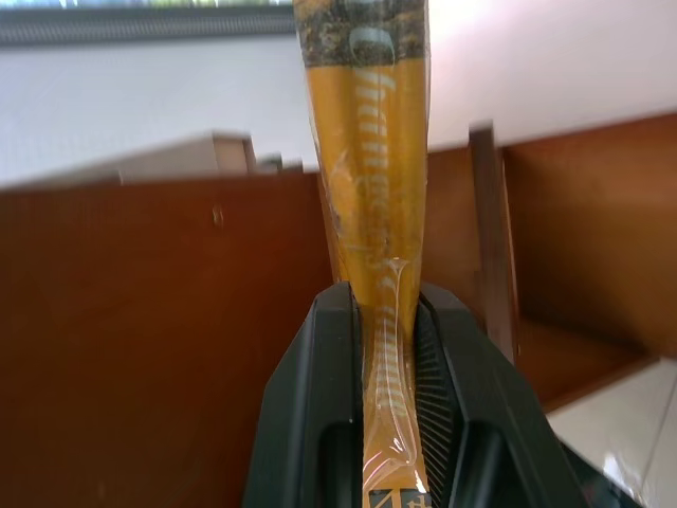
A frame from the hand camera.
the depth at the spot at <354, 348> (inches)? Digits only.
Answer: 2.6
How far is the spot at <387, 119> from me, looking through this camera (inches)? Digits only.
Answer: 2.6
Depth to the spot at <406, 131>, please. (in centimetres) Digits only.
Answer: 6.6
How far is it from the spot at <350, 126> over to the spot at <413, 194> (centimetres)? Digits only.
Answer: 1.5
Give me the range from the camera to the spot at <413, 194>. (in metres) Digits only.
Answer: 0.069
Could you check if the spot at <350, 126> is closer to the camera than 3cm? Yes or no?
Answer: no
